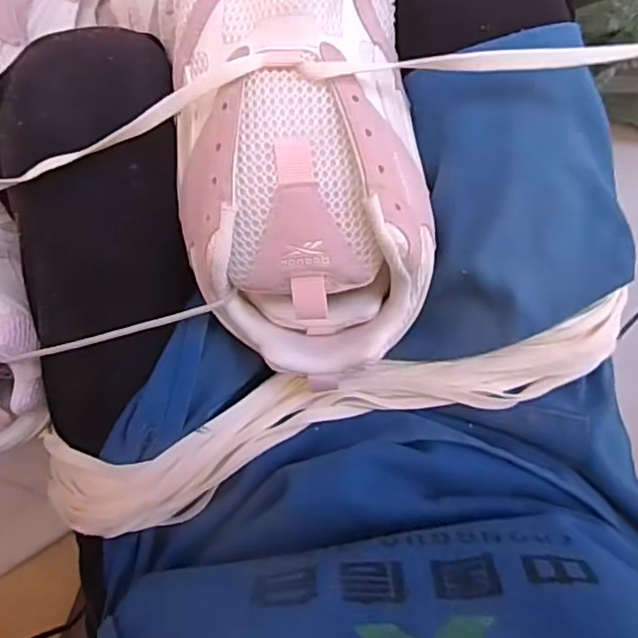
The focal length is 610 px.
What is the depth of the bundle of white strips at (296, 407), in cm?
34.3
